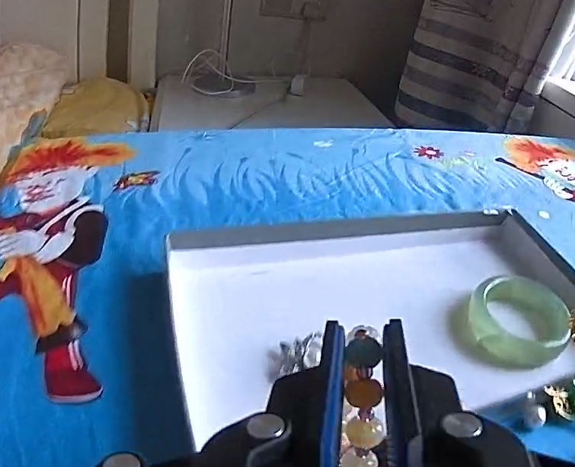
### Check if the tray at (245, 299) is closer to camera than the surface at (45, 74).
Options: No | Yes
Yes

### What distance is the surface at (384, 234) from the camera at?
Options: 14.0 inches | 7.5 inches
14.0 inches

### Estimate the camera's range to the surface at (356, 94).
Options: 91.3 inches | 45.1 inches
45.1 inches

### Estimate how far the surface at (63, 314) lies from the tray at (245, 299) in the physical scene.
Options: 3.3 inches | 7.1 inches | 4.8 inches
4.8 inches

